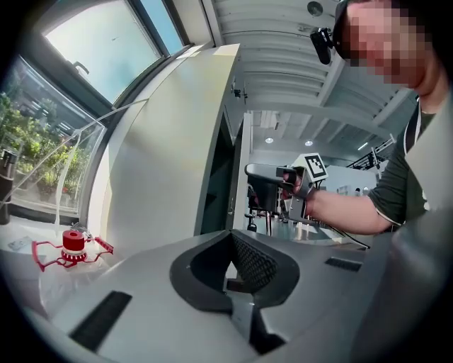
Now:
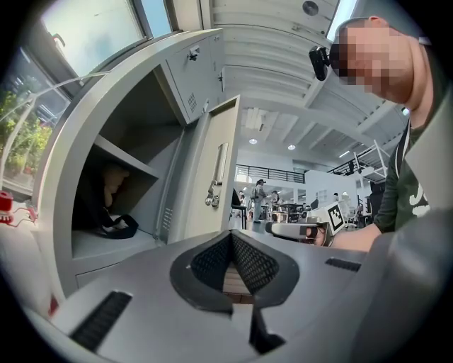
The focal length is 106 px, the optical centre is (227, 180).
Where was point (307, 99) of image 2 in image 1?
[321, 98]
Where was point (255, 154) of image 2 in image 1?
[272, 153]
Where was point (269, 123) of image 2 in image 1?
[284, 120]
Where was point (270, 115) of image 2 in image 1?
[284, 113]
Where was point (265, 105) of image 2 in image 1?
[278, 107]
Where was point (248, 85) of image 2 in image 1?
[262, 89]
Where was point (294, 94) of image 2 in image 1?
[308, 94]
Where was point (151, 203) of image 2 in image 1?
[214, 217]
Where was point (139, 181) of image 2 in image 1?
hidden
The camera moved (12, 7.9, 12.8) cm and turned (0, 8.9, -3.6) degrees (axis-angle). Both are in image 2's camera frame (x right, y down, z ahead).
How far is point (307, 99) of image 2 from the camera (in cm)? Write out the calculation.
Same point in image 1: (321, 98)
Lens distortion: too large to triangulate
Depth by eye ≈ 152.8 cm
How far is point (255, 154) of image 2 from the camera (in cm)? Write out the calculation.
Same point in image 1: (272, 153)
Lens distortion: small
With the camera's turn undone = (272, 153) rotated by (0, -8.9, 3.6) degrees = (255, 157)
Parallax in y = 157 - 154 = 3 px, too small to triangulate
Depth by eye ≈ 551.2 cm
